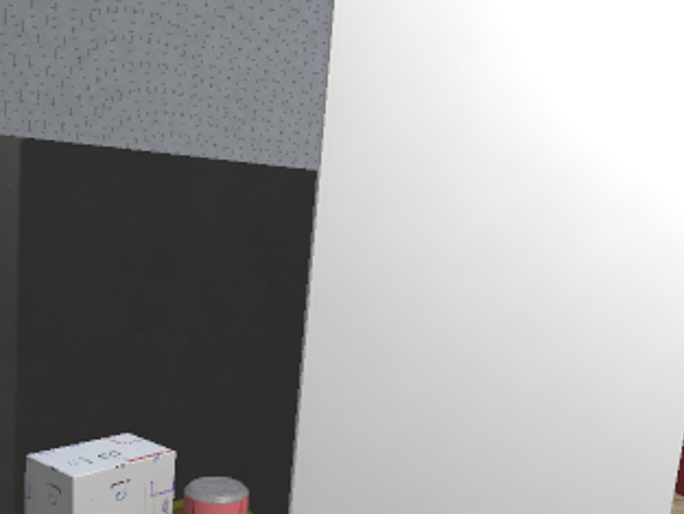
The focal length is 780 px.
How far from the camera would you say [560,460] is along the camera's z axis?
22.70 inches

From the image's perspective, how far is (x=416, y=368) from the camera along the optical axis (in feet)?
1.897

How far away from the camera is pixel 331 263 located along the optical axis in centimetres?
57.7

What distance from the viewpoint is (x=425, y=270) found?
57.4 cm
